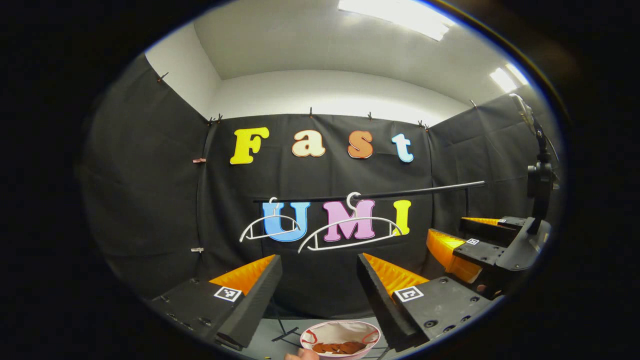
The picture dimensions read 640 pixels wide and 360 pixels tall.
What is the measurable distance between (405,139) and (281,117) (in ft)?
3.40

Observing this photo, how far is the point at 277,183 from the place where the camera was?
1.03m

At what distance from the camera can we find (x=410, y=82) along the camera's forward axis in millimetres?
1730

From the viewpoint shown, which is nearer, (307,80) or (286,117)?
(286,117)

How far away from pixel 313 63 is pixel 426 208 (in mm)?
2449

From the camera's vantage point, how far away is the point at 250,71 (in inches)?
67.63

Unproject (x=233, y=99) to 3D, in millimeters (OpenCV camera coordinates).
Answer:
(-1151, -1266, 1628)

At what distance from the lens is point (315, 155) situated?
110.4 cm

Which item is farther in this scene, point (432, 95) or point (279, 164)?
point (432, 95)

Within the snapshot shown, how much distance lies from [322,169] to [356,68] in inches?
77.30

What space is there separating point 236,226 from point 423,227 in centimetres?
137.6

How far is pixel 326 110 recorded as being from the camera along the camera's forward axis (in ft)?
4.10

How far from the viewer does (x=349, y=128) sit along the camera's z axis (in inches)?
46.27

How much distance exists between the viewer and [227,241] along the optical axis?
91.6 centimetres

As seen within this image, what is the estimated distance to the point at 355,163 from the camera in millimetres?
1110

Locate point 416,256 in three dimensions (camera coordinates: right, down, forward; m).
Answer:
(0.774, 0.668, 0.970)

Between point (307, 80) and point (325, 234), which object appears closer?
point (325, 234)
